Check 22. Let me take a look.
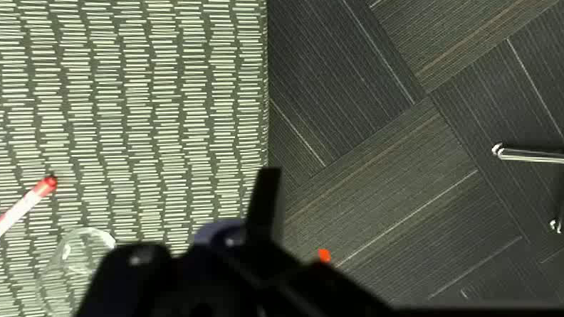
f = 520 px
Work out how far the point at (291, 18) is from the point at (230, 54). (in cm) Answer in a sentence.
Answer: Measured point to point, the point at (291, 18) and the point at (230, 54) are 69.4 centimeters apart.
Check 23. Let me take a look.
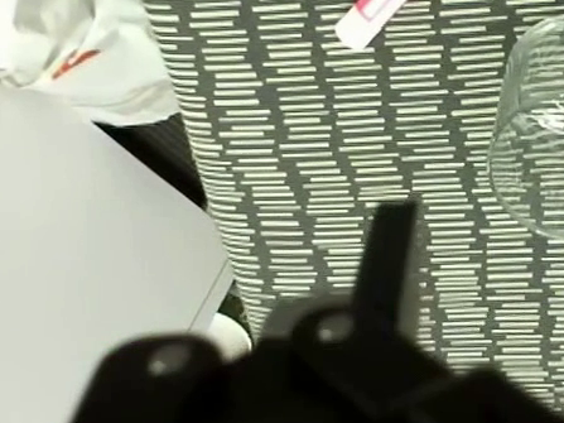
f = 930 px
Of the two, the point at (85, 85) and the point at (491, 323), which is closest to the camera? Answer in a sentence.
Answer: Of the point at (85, 85) and the point at (491, 323), the shallower in depth is the point at (491, 323).
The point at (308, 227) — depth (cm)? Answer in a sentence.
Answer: The distance between the lens and the point at (308, 227) is 57.3 centimeters.
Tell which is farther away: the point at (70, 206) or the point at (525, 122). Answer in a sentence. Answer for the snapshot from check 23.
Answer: In terms of distance to the camera, between the point at (70, 206) and the point at (525, 122) the larger belongs to the point at (70, 206).
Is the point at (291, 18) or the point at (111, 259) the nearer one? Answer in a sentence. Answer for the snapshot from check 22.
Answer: Looking at the point at (291, 18) and the point at (111, 259), the camera sits closer to the point at (111, 259).
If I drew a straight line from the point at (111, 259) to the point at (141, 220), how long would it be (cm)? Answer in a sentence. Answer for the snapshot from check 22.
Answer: The point at (111, 259) and the point at (141, 220) are 66.2 centimeters apart.
